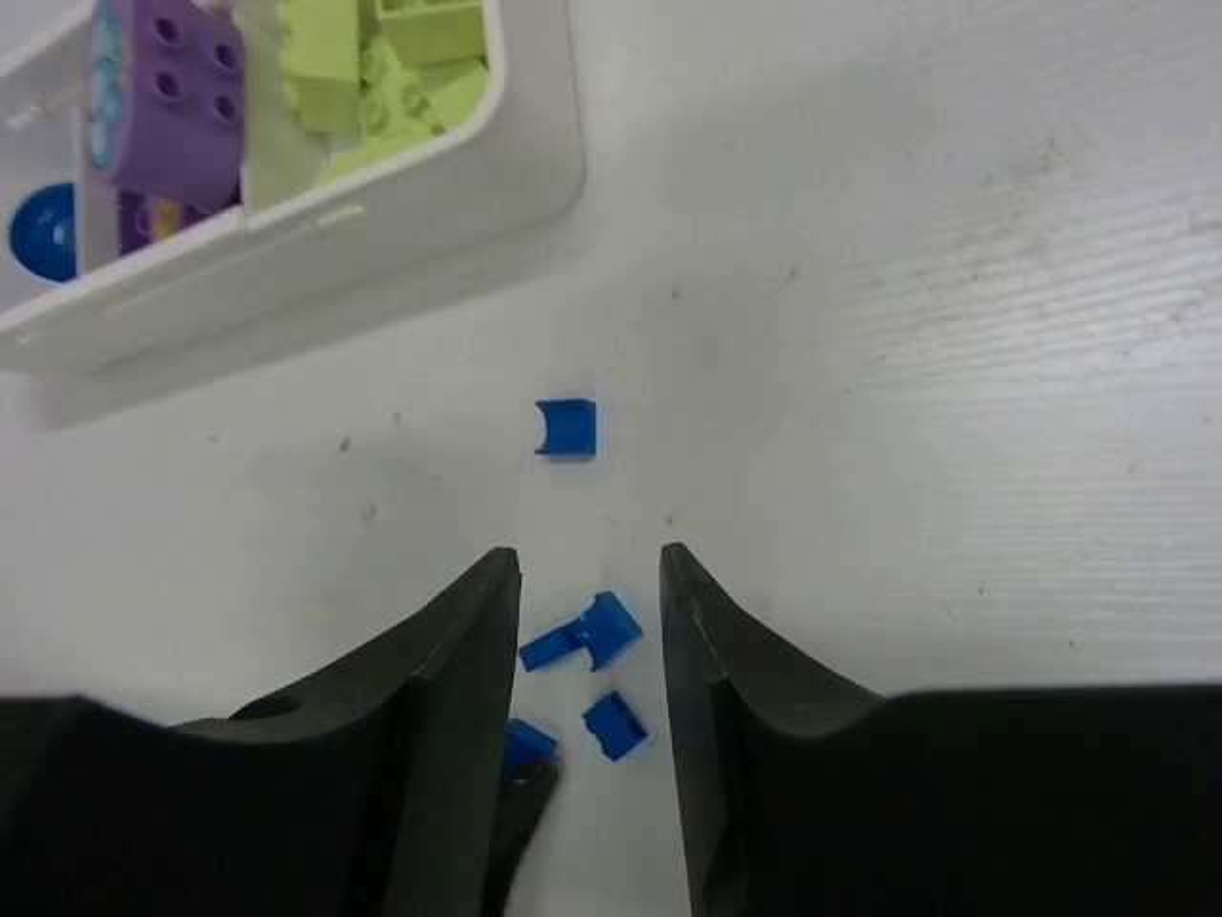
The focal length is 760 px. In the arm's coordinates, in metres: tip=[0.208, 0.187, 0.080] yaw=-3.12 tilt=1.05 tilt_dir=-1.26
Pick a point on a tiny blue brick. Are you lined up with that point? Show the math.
Tiny blue brick: pixel (527, 744)
Going straight down, the gripper lands at: (700, 557)
Error right in the image ≈ -0.052 m
Error up in the image ≈ -0.054 m
Image right, in the arm's axes = (cos(yaw), sin(yaw)) = (cos(-3.12), sin(-3.12)) = (-1.000, -0.022)
Image up, in the arm's axes = (-sin(yaw), cos(yaw)) = (0.022, -1.000)
Move = error right * image right + error up * image up = -0.052 * (-1.000, -0.022) + (-0.054) * (0.022, -1.000) = (0.051, 0.055) m
Target = tip + move = (0.208, 0.187) + (0.051, 0.055) = (0.259, 0.242) m
Distance to move = sqrt(0.051^2 + 0.055^2) = 0.075 m
Lined up (within 0.02 m)? 0.075 >= 0.02, so no
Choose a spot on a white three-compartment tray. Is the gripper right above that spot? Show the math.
White three-compartment tray: pixel (298, 239)
Going straight down, the gripper lands at: (700, 557)
Error right in the image ≈ -0.102 m
Error up in the image ≈ 0.092 m
Image right, in the arm's axes = (cos(yaw), sin(yaw)) = (cos(-3.12), sin(-3.12)) = (-1.000, -0.022)
Image up, in the arm's axes = (-sin(yaw), cos(yaw)) = (0.022, -1.000)
Move = error right * image right + error up * image up = -0.102 * (-1.000, -0.022) + 0.092 * (0.022, -1.000) = (0.104, -0.090) m
Target = tip + move = (0.208, 0.187) + (0.104, -0.090) = (0.312, 0.097) m
Distance to move = sqrt(0.104^2 + (-0.090)^2) = 0.138 m
Lined up (within 0.02 m)? 0.138 >= 0.02, so no
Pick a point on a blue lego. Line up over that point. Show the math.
Blue lego: pixel (613, 721)
Going straight down, the gripper lands at: (700, 557)
Error right in the image ≈ -0.024 m
Error up in the image ≈ -0.044 m
Image right, in the arm's axes = (cos(yaw), sin(yaw)) = (cos(-3.12), sin(-3.12)) = (-1.000, -0.022)
Image up, in the arm's axes = (-sin(yaw), cos(yaw)) = (0.022, -1.000)
Move = error right * image right + error up * image up = -0.024 * (-1.000, -0.022) + (-0.044) * (0.022, -1.000) = (0.023, 0.045) m
Target = tip + move = (0.208, 0.187) + (0.023, 0.045) = (0.231, 0.232) m
Distance to move = sqrt(0.023^2 + 0.045^2) = 0.051 m
Already lined up (within 0.02 m)? 0.051 >= 0.02, so no
